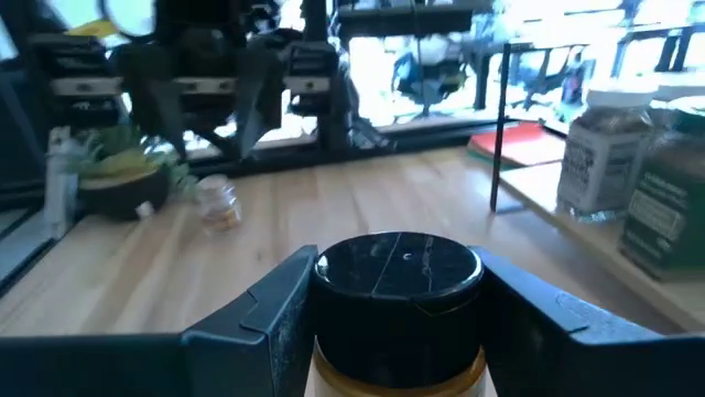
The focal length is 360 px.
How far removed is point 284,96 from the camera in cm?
27.0

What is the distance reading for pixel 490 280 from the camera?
0.08 meters

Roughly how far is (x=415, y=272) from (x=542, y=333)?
0.092ft

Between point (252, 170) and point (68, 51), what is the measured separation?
358 mm

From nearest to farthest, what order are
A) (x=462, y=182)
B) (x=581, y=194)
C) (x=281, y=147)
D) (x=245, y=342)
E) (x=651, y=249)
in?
(x=245, y=342)
(x=651, y=249)
(x=581, y=194)
(x=462, y=182)
(x=281, y=147)

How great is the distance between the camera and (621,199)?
0.933ft

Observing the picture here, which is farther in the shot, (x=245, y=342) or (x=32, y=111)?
(x=32, y=111)

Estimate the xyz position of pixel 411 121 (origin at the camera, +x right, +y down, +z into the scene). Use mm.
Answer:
(98, -148, 670)

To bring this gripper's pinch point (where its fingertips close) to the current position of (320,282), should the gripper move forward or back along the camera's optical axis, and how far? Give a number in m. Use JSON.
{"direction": "back", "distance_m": 0.027}

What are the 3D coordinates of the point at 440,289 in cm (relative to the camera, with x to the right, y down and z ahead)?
(1.7, 1.8, 7.5)

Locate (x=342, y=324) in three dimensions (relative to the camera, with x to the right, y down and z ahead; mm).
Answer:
(-4, 27, 77)

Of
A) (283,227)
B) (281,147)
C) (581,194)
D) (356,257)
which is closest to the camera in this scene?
(356,257)

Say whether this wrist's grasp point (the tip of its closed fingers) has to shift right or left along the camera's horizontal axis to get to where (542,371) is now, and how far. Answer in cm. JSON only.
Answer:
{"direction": "right", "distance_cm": 2.3}

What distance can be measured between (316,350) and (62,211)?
20.04 inches

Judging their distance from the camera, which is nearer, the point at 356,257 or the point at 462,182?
the point at 356,257

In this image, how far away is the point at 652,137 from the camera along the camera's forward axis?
10.41 inches

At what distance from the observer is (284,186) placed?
1.705ft

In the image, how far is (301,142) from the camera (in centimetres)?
60.1

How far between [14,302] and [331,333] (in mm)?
406

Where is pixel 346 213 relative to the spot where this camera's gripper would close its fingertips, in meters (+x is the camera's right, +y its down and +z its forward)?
(-0.026, -0.004, 0.326)

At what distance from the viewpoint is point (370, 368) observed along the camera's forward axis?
0.250ft

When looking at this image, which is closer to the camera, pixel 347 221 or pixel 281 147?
pixel 347 221

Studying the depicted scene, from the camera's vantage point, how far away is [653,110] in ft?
0.85

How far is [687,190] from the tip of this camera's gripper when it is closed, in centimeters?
20.1

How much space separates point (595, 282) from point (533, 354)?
287mm

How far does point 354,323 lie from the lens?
0.08 m

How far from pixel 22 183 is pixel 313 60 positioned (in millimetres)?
556
